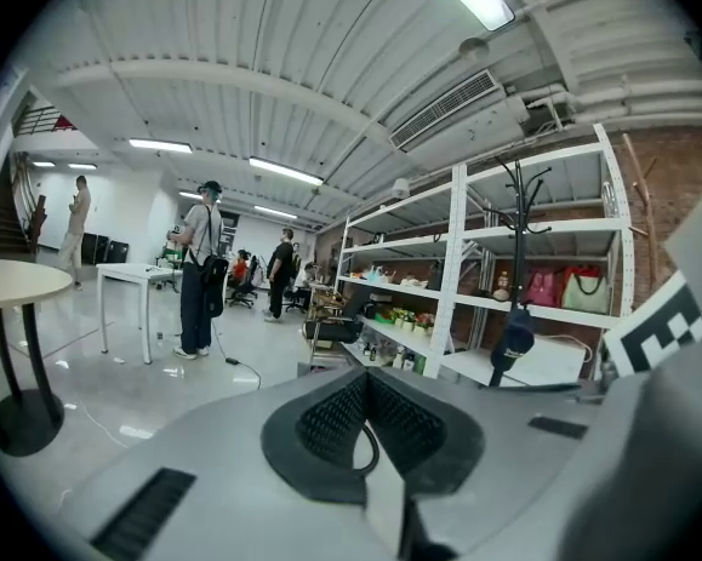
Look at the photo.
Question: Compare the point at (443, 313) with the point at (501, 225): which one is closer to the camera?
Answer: The point at (443, 313)

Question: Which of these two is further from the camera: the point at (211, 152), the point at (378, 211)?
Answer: The point at (211, 152)

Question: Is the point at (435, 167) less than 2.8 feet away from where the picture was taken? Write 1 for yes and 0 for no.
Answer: 0

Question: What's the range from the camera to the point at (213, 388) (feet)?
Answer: Around 3.9 feet

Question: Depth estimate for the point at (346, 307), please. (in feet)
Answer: Around 7.0 feet

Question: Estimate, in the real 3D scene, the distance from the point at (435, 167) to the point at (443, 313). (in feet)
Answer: Around 6.3 feet

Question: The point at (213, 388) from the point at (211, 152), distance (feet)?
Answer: Around 13.1 feet

